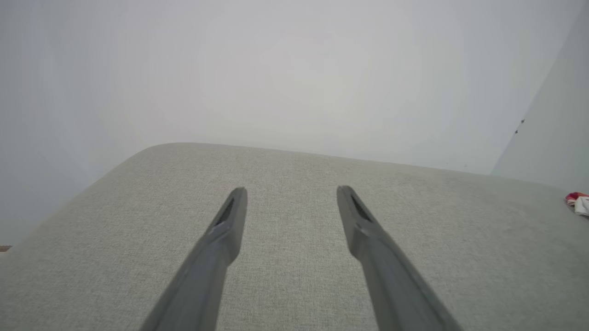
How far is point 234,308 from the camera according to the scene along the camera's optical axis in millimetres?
201

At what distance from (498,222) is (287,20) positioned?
0.572m

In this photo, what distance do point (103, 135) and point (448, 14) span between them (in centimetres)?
101.0

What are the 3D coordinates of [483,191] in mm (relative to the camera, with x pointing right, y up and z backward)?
(326, -57, -378)

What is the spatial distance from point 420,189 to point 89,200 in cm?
50.6

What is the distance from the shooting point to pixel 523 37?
573 mm

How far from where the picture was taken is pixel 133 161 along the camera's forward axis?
0.424 metres

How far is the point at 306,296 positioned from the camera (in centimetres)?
21.6

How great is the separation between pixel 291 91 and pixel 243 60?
0.481 ft

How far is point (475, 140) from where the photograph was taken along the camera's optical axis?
71.0 cm

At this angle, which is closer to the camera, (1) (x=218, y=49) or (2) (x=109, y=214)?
(2) (x=109, y=214)

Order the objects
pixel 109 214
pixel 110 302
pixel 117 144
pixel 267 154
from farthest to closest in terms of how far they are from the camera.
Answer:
pixel 117 144 > pixel 267 154 > pixel 109 214 > pixel 110 302

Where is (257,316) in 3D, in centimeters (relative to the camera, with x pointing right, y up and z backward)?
(-3.4, -14.3, -19.9)

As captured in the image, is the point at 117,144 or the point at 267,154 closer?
the point at 267,154

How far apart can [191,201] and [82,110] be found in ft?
1.919

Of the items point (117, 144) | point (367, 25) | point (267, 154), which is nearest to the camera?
point (267, 154)

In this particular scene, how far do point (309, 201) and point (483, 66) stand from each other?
66.0 centimetres

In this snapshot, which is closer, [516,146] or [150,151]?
[150,151]

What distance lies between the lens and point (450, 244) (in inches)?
10.65

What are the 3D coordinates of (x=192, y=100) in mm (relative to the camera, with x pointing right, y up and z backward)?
(-283, 159, -617)

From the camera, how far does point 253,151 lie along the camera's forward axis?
47.2 cm

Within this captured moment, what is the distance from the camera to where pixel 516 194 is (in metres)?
0.379

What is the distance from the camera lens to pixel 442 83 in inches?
24.56
